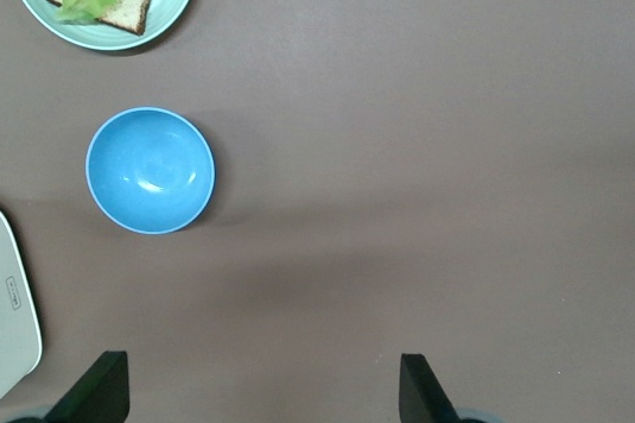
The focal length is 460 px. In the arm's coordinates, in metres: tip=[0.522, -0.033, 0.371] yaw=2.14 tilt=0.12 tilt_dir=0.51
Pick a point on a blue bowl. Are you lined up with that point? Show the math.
Blue bowl: at (151, 166)
Spot straight below the gripper: (289, 175)
Offset right in the image ~ -0.155 m
Offset up in the image ~ 0.016 m
Image right, in the arm's axes = (cos(yaw), sin(yaw)) = (cos(2.14), sin(2.14)) = (-0.539, 0.842)
Image up, in the arm's axes = (-sin(yaw), cos(yaw)) = (-0.842, -0.539)
Move = offset right * image right + offset up * image up = -0.155 * (-0.539, 0.842) + 0.016 * (-0.842, -0.539) = (0.070, -0.139) m
New position = tip + move = (0.522, -0.033) + (0.070, -0.139) = (0.592, -0.172) m
Length of the move = sqrt(0.070**2 + (-0.139)**2) = 0.156 m
Lined up (within 0.02 m)? 0.156 >= 0.02, so no
